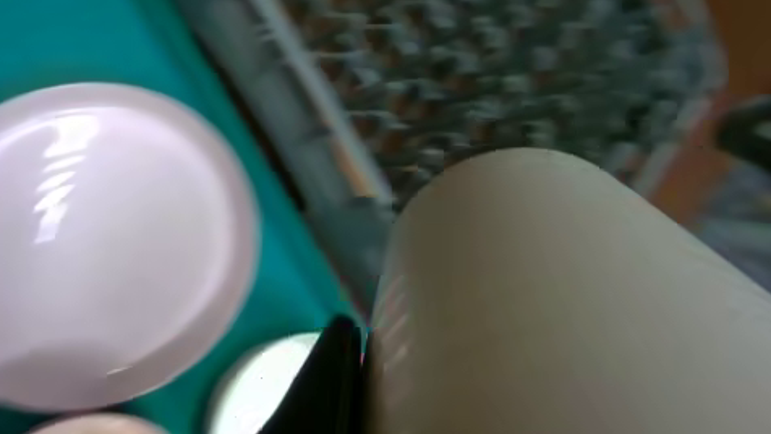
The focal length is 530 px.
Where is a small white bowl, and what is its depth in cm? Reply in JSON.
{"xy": [86, 259], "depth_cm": 31.4}
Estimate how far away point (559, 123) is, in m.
0.529
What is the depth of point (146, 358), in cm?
32.3
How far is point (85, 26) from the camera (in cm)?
33.0
